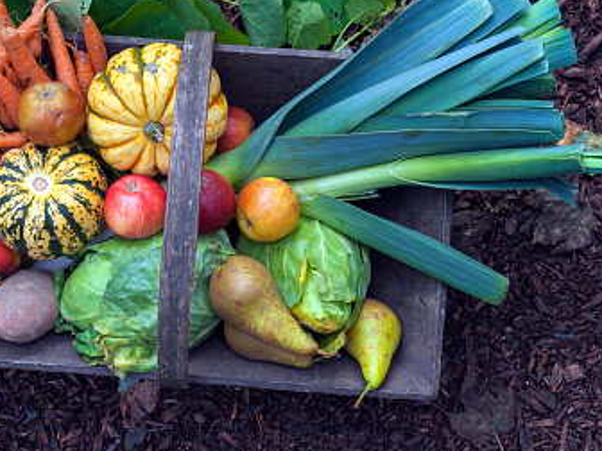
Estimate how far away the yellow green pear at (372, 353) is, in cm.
221.5
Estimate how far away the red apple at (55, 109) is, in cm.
214.3
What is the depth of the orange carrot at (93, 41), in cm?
229.1
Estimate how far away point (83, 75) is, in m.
2.346
